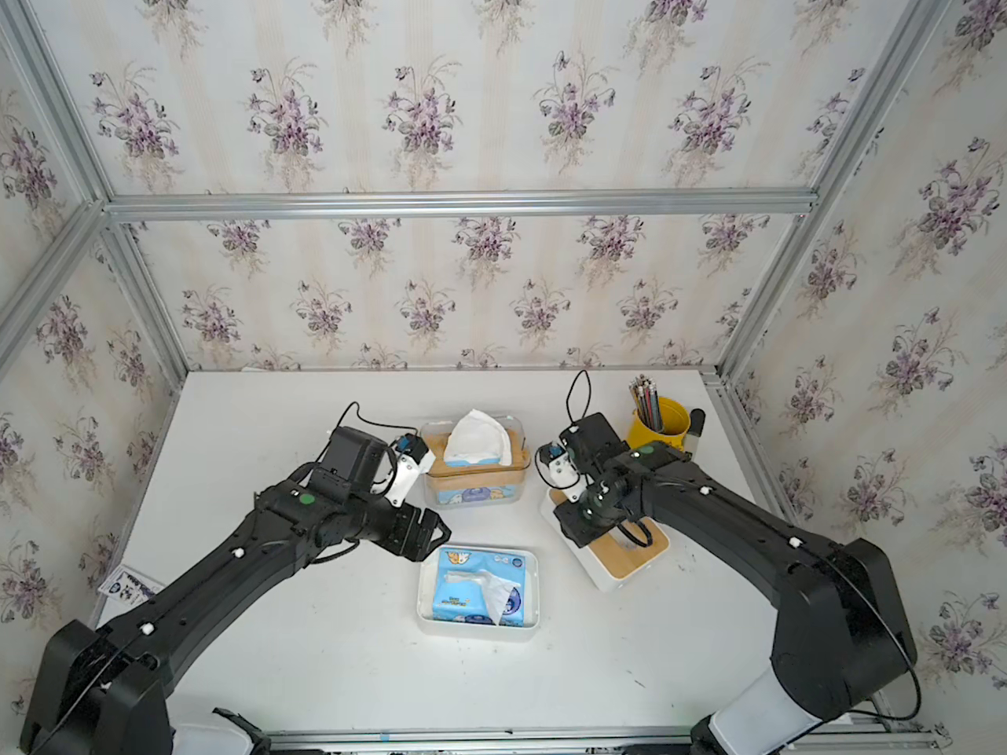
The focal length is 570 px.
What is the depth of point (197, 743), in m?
0.538
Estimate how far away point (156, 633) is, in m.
0.440
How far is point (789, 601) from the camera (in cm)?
45.6
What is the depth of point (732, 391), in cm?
127.7
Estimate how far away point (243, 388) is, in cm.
124.0
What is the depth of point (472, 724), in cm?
79.9
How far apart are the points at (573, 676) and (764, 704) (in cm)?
31.4
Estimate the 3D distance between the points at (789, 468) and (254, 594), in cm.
102.7
